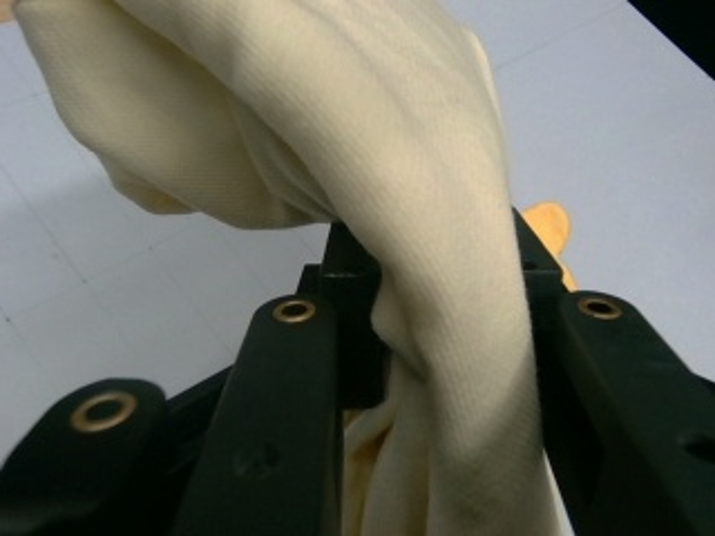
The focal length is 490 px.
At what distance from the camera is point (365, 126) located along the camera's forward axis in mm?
77

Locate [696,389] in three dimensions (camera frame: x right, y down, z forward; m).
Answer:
(0.043, 0.016, 0.058)

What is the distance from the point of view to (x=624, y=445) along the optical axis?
55 millimetres

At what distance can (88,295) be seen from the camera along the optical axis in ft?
0.703

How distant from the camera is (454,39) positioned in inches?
4.03

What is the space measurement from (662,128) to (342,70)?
1.237 feet

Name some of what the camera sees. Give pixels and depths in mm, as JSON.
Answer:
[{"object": "cloth", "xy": [369, 110], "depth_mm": 79}]

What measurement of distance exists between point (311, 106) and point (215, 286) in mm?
167

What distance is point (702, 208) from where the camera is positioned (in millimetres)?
330

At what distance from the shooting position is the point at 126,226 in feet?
0.758

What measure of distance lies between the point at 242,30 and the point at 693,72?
1.565 ft

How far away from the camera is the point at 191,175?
3.93 inches

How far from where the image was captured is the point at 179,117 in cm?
9.4

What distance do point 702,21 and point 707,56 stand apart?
0.035 m

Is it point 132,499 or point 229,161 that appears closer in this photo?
point 132,499

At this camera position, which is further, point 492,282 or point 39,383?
point 39,383

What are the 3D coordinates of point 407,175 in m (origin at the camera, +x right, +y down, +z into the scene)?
(0.008, -0.015, 0.078)

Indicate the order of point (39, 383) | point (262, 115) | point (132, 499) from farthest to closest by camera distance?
point (39, 383) → point (262, 115) → point (132, 499)
